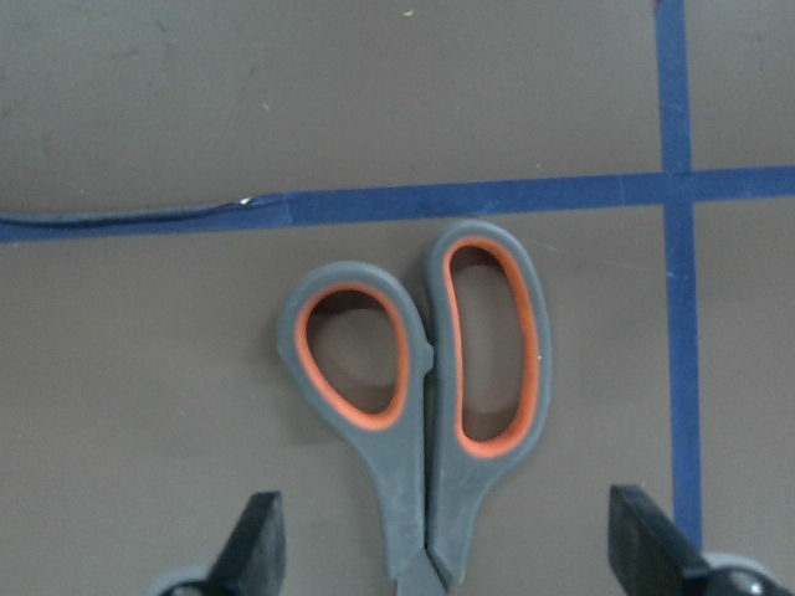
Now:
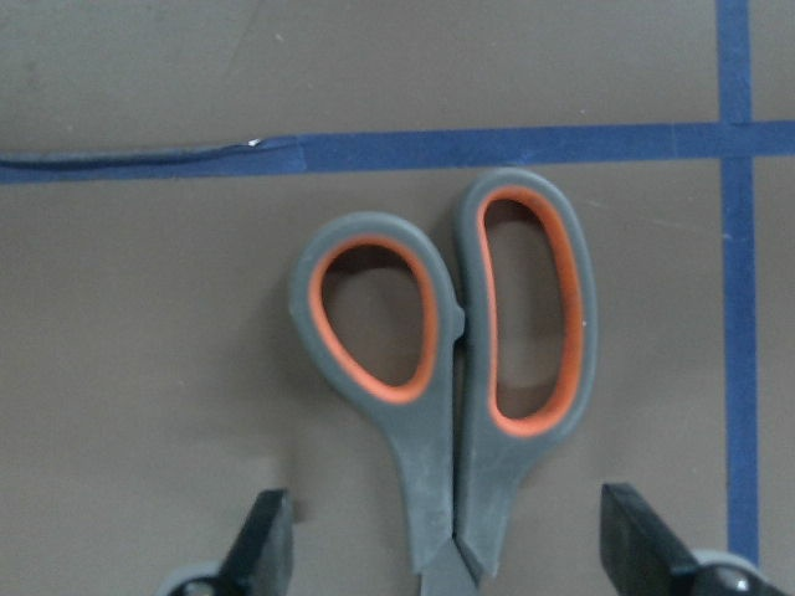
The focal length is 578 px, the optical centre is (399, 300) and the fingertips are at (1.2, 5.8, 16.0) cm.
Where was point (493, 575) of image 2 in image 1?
[460, 581]
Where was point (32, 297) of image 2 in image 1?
[51, 343]
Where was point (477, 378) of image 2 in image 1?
[445, 406]
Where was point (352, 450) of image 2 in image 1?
[334, 470]
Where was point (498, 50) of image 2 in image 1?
[460, 114]
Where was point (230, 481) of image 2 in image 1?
[226, 500]
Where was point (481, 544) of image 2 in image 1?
[449, 554]
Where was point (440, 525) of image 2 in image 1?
[413, 537]
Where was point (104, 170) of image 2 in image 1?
[113, 228]
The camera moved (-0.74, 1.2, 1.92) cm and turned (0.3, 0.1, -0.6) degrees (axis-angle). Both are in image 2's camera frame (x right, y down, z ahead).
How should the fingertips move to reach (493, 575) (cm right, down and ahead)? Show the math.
Same point in image 1: (460, 581)
Lens distortion: small
With the camera's turn undone = (460, 581) rotated by (-0.3, -0.1, 0.6) degrees = (456, 585)
Parallax in x = 456 - 493 = -37 px
Pixels from centre = 456 - 399 = 57 px
Depth = (focal length * move right - pixels from centre * move ahead) / parallax = (578 * (-0.74) - 57 * 1.92) / (-37) = (-427.72 - 109.44) / (-37) = -537.16 / (-37) = 14.5 cm
Right of the camera = (x - centre x) * depth / focal length = (493 - 399) * 14.5 / 578 = 2.4 cm
Down from the camera = (y - centre y) * depth / focal length = (575 - 300) * 14.5 / 578 = 6.9 cm
From the fingertips = (right, down, depth) - fingertips = (2.4, 6.9, 14.5) - (1.2, 5.8, 16.0) = (1.2, 1.1, -1.5) cm
Would the fingertips close on that exact spot? maybe
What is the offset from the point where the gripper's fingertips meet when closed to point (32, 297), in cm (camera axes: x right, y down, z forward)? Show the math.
Same point in image 1: (51, 343)
Lens distortion: small
With the camera's turn undone = (51, 343) rotated by (-0.3, -0.1, 0.6) degrees = (49, 342)
Parallax in y = 342 - 297 = 45 px
Pixels from centre = 342 - 300 = 42 px
Depth = (focal length * move down - pixels from centre * move ahead) / parallax = (578 * 1.2 - 42 * 1.92) / 45 = (693.6 - 80.64) / 45 = 612.96 / 45 = 13.6 cm
Right of the camera = (x - centre x) * depth / focal length = (32 - 399) * 13.6 / 578 = -8.6 cm
Down from the camera = (y - centre y) * depth / focal length = (297 - 300) * 13.6 / 578 = -0.1 cm
From the fingertips = (right, down, depth) - fingertips = (-8.6, -0.1, 13.6) - (1.2, 5.8, 16.0) = (-9.8, -5.9, -2.4) cm
Would the fingertips close on that exact spot? no
